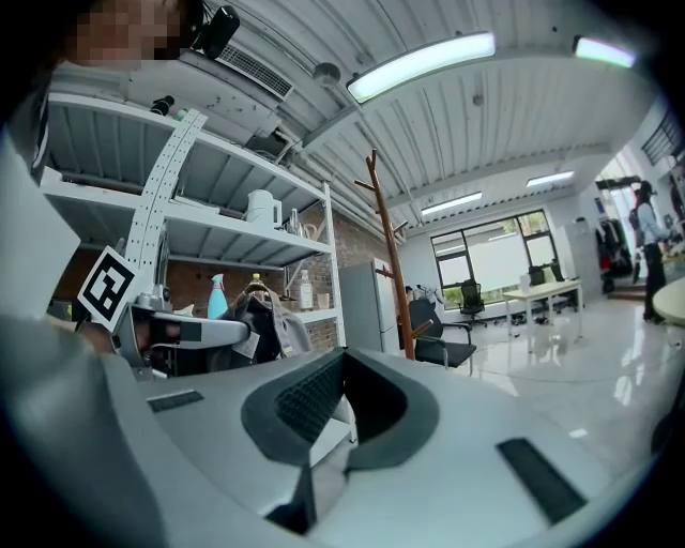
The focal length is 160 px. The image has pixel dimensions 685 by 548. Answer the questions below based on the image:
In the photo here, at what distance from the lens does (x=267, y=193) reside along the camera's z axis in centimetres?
79.3

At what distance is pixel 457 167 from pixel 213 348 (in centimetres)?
334.4

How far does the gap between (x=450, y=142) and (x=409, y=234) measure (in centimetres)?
298.1

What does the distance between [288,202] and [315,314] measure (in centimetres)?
87.0

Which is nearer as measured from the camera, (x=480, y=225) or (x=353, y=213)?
(x=353, y=213)

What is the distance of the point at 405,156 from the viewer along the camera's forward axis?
1972 millimetres

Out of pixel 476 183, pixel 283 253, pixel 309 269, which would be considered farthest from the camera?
pixel 476 183

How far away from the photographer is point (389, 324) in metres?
1.799

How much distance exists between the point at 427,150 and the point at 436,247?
3.018 metres

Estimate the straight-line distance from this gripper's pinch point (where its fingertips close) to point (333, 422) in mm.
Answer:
1405

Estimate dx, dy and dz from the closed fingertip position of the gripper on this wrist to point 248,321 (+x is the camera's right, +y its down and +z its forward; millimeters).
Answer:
(-111, 9, 70)

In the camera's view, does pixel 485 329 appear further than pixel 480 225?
No

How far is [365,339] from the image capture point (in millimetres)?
1755

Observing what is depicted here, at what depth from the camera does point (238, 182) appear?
86.4cm

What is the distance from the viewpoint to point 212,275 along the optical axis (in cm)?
98.8

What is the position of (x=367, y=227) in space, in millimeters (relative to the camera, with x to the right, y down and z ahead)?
(483, -940, 3380)

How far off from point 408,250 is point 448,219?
4.711 feet

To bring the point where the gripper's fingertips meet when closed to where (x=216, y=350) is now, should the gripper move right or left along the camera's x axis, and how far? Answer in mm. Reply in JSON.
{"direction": "left", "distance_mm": 143}

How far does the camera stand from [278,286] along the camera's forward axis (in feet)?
4.700

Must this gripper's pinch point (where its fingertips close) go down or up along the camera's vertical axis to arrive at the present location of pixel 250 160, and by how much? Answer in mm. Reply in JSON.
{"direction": "up", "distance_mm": 653}

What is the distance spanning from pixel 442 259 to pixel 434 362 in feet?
12.163

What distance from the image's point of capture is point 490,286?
331.5 cm

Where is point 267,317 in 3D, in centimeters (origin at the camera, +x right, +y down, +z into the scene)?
(-10.0, 5.9, 19.2)

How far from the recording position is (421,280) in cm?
426.4

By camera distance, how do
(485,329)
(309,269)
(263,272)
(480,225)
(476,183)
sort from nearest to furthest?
(263,272)
(309,269)
(476,183)
(485,329)
(480,225)

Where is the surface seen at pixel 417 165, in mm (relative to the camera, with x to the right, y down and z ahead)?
(1136, -1654, 2139)

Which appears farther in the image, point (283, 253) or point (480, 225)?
point (480, 225)
